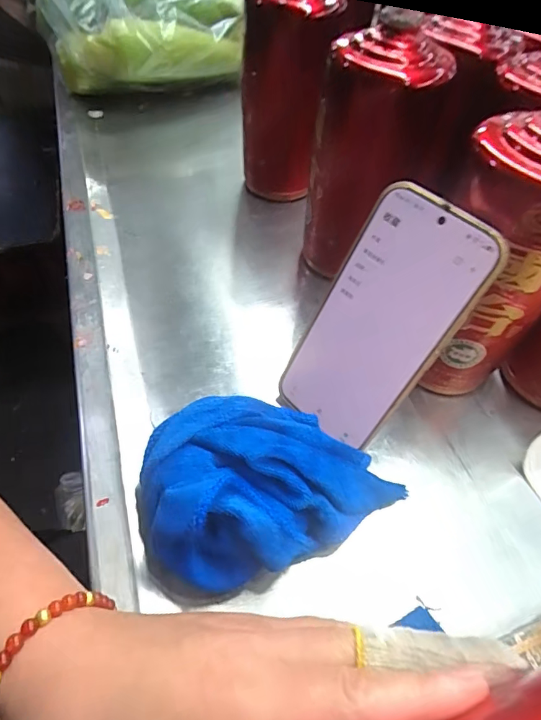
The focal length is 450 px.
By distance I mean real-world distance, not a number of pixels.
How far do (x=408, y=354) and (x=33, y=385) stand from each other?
1.100m

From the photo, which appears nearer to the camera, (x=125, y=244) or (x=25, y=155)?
(x=125, y=244)

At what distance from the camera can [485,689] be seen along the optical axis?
148 mm

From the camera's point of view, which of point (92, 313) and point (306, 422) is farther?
point (92, 313)

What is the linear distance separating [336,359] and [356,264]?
0.062 meters

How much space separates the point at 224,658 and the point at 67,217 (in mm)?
412

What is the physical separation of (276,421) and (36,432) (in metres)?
1.080

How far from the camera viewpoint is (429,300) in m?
0.239

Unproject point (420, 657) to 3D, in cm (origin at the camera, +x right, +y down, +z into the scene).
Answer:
(5.4, 10.7, 16.1)

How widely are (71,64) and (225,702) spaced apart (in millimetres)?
637

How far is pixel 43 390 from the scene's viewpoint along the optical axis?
113.0 centimetres

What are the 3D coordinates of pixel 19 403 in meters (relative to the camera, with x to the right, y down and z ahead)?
(-0.628, 0.110, 1.129)

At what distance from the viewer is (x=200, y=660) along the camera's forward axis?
0.505 feet

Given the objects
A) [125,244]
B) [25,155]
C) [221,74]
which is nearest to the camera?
[125,244]

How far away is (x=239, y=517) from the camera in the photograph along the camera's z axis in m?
0.223

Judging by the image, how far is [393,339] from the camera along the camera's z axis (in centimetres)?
25.9

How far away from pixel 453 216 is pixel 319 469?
5.95 inches

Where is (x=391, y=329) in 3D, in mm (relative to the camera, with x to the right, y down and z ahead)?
(69, -18, 258)

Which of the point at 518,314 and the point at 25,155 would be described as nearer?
the point at 518,314

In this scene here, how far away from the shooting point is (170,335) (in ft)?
1.156

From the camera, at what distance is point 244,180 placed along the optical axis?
1.572ft

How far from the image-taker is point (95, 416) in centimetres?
30.3

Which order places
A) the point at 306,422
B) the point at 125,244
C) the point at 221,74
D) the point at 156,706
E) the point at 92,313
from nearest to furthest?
the point at 156,706 → the point at 306,422 → the point at 92,313 → the point at 125,244 → the point at 221,74
